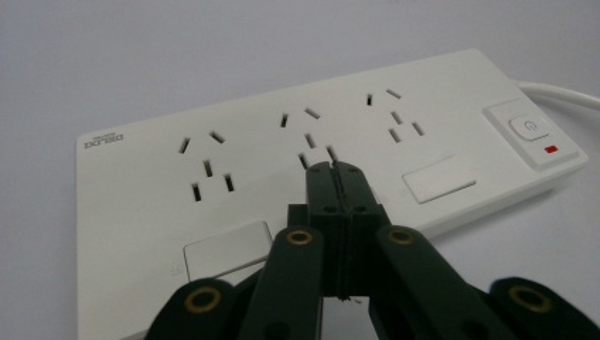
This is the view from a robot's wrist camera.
**Tell me the distance from the camera to the power strip at (x=283, y=155). In cm, please. Say it as you would aloud.**
thirteen centimetres

**Please compute the straight-line distance between the surface at (x=483, y=74) and the surface at (x=535, y=34). In cm, please. Say it as you would aloud.**
twelve centimetres

**Estimate depth: the surface at (x=483, y=74). In cm, please. Say it as you would aloud.**
seventeen centimetres

**How far would I have to move to get from the surface at (x=459, y=138) to the power strip at (x=283, y=155) in a straight line in cm? Say it as you would aloud.**
eight centimetres

**In three-dimensional space, how far apart are the surface at (x=101, y=189) and the surface at (x=420, y=193) in cm? Say it as you would aloud.**
twelve centimetres

**What distance separates the surface at (x=167, y=177) from the camera in cm? Say it as you would aloud.**
twelve centimetres

